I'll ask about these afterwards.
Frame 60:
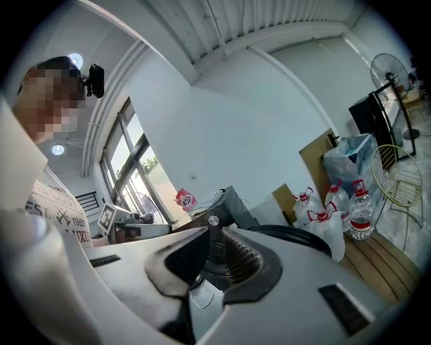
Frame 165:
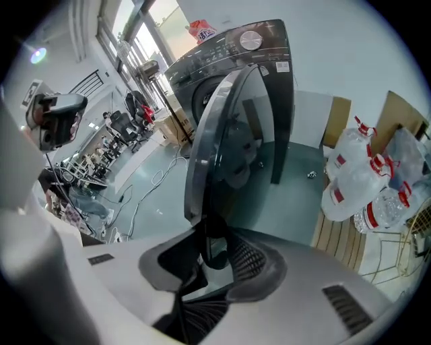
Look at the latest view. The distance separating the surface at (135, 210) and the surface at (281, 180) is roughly 158.5 cm.
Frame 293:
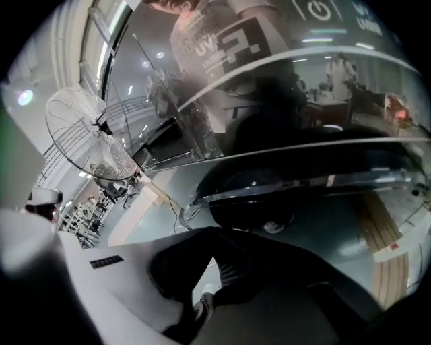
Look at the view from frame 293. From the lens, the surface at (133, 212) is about 167.6 cm away.
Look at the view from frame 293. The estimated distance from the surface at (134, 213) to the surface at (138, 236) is 76.7 cm.
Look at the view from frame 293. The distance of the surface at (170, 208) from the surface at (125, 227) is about 123.9 cm.
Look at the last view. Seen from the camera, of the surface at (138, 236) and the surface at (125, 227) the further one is the surface at (125, 227).
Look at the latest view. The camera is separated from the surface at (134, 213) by 163.2 cm.
